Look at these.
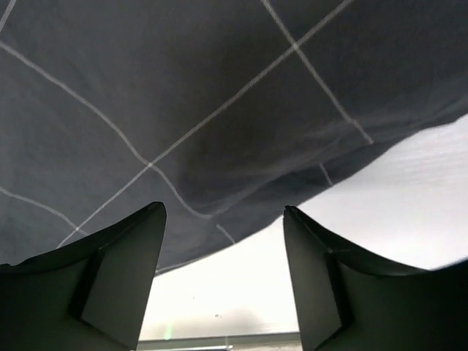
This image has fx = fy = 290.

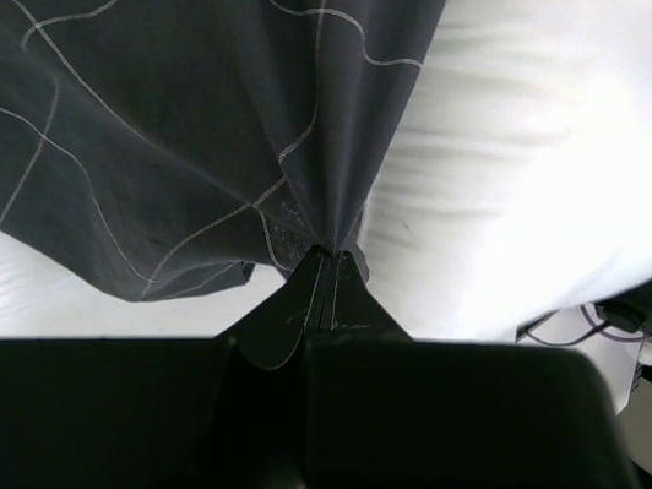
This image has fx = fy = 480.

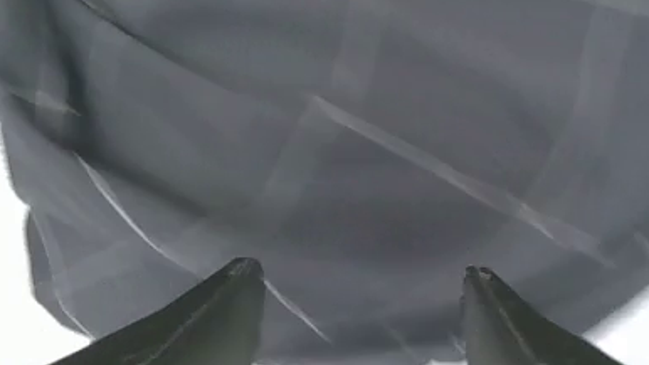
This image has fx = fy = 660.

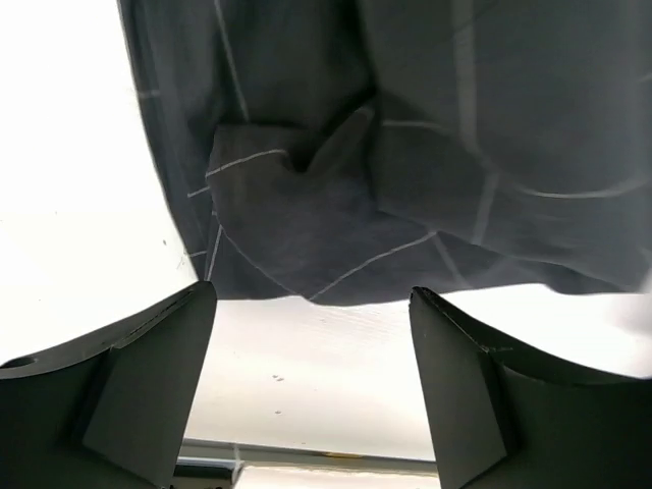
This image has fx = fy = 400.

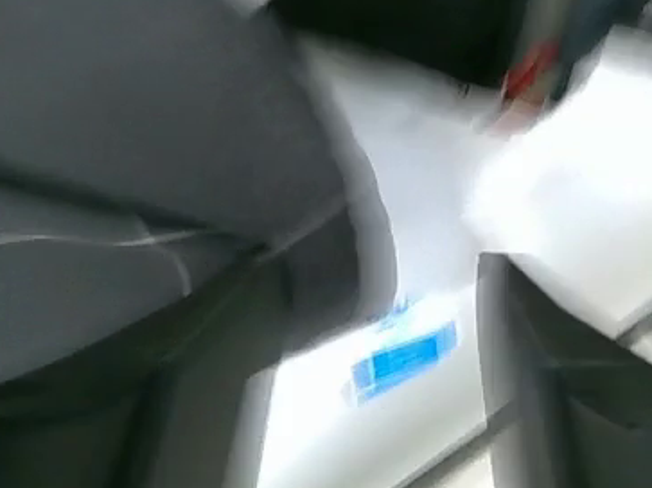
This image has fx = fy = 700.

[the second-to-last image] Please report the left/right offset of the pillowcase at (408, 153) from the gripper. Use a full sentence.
Laterally, the pillowcase at (408, 153) lies away from the gripper tips by 3.8 centimeters right.

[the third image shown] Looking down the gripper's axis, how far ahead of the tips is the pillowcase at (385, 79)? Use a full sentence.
Counting only the direction the gripper points, the pillowcase at (385, 79) is ahead of the jaw tips by 12.1 centimeters.

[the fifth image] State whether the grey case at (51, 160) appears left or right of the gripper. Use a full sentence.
Aligning the TCP with the grey case at (51, 160) requires a shift to the left.

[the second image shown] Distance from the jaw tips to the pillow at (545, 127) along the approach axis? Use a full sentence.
Only counting the approach direction, the pillow at (545, 127) is forward of the fingertip plane by 8.5 centimeters.

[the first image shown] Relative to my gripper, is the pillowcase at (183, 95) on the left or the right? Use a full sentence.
Aligning the TCP with the pillowcase at (183, 95) requires a shift to the left.

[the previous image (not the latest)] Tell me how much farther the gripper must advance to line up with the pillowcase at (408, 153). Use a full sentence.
Moving straight along its axis, the tool tip reaches the level of the pillowcase at (408, 153) after 4.9 centimeters.

